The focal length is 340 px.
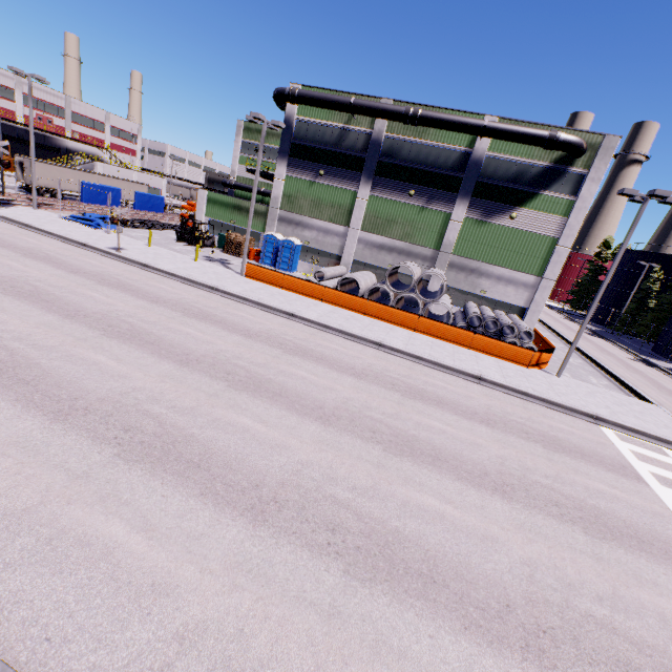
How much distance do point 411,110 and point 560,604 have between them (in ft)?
93.2

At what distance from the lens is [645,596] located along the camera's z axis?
21.9ft

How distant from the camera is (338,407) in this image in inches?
419

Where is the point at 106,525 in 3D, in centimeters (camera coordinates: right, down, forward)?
(-371, 306, 543)

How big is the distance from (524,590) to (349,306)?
1712 cm

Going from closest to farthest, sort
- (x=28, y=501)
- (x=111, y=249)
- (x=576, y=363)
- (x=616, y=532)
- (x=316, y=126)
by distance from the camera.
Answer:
1. (x=28, y=501)
2. (x=616, y=532)
3. (x=111, y=249)
4. (x=576, y=363)
5. (x=316, y=126)

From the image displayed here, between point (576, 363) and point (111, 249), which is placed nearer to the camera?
point (111, 249)

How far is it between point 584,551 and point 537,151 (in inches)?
1039

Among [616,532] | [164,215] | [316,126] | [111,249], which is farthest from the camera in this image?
[164,215]

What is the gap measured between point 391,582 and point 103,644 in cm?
412

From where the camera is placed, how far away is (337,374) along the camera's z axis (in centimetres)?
1296

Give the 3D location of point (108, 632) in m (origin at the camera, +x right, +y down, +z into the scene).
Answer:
(-2.84, 3.71, 4.20)

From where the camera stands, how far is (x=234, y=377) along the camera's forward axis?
10844 mm

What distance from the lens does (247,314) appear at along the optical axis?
1705 centimetres

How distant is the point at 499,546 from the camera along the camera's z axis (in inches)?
275

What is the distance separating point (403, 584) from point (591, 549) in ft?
16.3

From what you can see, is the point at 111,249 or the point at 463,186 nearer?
the point at 111,249

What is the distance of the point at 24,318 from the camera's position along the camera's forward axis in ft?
36.5

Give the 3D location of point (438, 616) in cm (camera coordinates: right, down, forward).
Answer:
(163, 447, 535)

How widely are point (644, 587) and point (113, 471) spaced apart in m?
10.9

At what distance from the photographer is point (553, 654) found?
5238 mm

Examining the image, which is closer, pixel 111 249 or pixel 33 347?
pixel 33 347

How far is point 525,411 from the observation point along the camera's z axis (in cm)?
1405
